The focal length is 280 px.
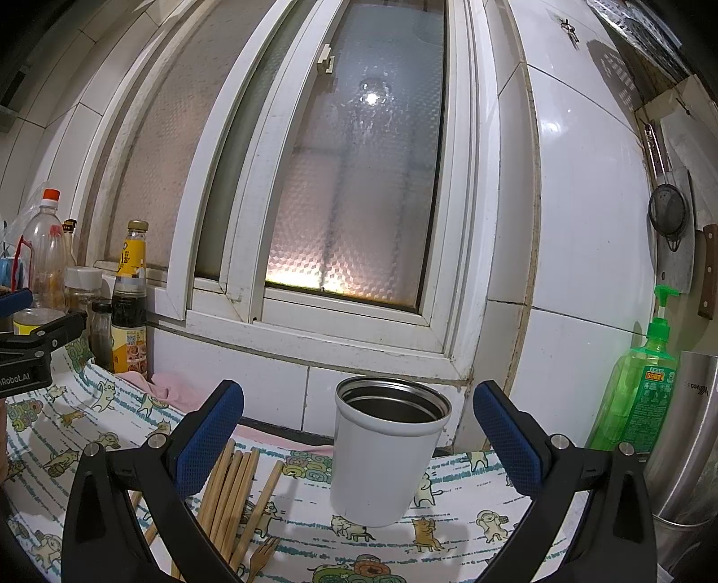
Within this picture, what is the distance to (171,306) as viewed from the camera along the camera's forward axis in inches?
12.92

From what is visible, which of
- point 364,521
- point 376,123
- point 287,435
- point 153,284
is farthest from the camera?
point 376,123

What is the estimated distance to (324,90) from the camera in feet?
1.265

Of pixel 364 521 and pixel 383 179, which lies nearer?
pixel 364 521

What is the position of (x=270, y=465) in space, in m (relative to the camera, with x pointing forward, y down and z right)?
(0.235, 0.167, -0.091)

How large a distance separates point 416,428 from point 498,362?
15.5cm

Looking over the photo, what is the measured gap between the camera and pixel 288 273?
0.415 metres

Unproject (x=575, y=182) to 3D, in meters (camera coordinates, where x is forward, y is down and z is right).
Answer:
(0.216, -0.134, 0.242)

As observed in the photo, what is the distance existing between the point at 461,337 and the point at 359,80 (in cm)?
47.3

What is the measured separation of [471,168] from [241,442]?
473 millimetres

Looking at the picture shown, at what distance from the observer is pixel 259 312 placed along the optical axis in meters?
0.383

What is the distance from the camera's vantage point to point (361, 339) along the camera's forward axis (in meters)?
0.390

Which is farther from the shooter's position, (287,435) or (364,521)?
(287,435)

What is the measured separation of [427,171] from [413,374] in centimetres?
31.3

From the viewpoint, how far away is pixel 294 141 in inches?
14.42

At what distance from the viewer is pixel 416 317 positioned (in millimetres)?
393

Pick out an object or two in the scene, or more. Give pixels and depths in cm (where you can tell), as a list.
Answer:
- steel container (691, 457)
- cat-print cloth (448, 535)
- wooden fork (263, 553)
- green soap bottle (641, 380)
- white metal cup (387, 453): 16.2 cm

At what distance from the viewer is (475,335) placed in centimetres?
33.0
